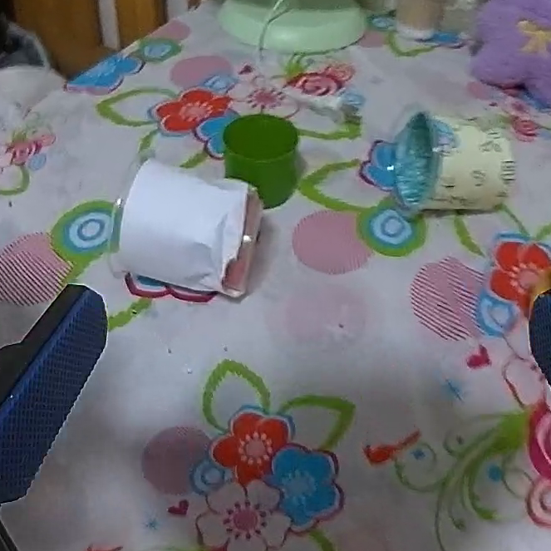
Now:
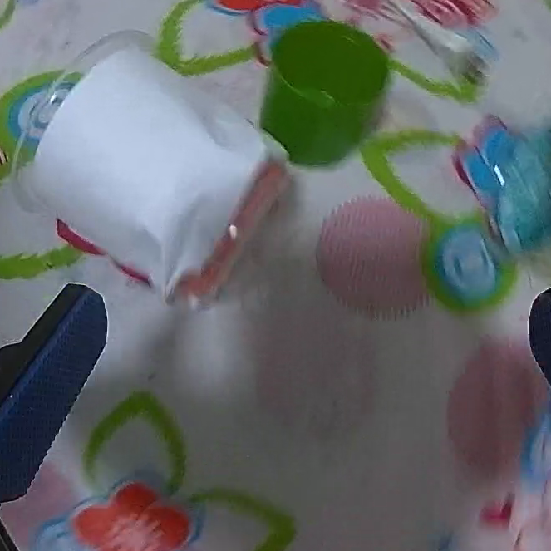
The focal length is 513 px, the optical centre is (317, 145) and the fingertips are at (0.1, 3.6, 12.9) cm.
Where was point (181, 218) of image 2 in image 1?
[217, 231]
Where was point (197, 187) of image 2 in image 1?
[220, 213]
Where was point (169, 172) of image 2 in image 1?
[202, 211]
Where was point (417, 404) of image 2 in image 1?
[393, 312]
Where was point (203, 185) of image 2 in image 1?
[223, 211]
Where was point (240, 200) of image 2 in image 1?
[244, 218]
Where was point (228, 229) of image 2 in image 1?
[243, 238]
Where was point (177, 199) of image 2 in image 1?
[211, 222]
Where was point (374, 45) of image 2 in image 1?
[282, 120]
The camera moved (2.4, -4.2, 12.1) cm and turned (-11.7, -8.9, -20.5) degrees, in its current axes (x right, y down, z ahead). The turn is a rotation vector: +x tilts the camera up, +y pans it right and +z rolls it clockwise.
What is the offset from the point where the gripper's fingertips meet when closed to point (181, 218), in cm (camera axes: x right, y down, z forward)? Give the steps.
In image 1: (217, 231)
Lens distortion: small
With the camera's turn undone = (217, 231) rotated by (11.7, 8.9, 20.5) degrees = (292, 101)
Shift in y = 101 − 218 = -117 px
Pixels from centre = 101 − 145 = -44 px
Depth = (focal length × move down − pixels from centre × move ahead) / shift = (513 × (-4.2) − (-44) × 12.1) / (-117) = (-2154.6 − (-532.4)) / (-117) = -1622.2 / (-117) = 13.9 cm
Right of the camera = (x − centre x) × depth / focal length = (181 − 317) × 13.9 / 513 = -3.7 cm
Down from the camera = (y − centre y) × depth / focal length = (218 − 145) × 13.9 / 513 = 2.0 cm
From the fingertips = (right, down, depth) − fingertips = (-3.7, 2.0, 13.9) − (0.1, 3.6, 12.9) = (-3.8, -1.6, 1.0) cm
Between the fingers? maybe
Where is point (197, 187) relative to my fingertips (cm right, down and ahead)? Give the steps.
In image 1: (220, 213)
Lens distortion: small
With the camera's turn undone = (220, 213) rotated by (11.7, 8.9, 20.5) degrees = (301, 86)
Shift in x = 301 − 197 = 104 px
Pixels from centre = 301 − 317 = -16 px
Depth = (focal length × move right − pixels from centre × move ahead) / shift = (513 × 2.4 − (-16) × 12.1) / 104 = (1231.2 − (-193.6)) / 104 = 1424.8 / 104 = 13.7 cm
Right of the camera = (x − centre x) × depth / focal length = (197 − 317) × 13.7 / 513 = -3.2 cm
Down from the camera = (y − centre y) × depth / focal length = (187 − 145) × 13.7 / 513 = 1.1 cm
From the fingertips = (right, down, depth) − fingertips = (-3.2, 1.1, 13.7) − (0.1, 3.6, 12.9) = (-3.3, -2.5, 0.8) cm
Between the fingers? no
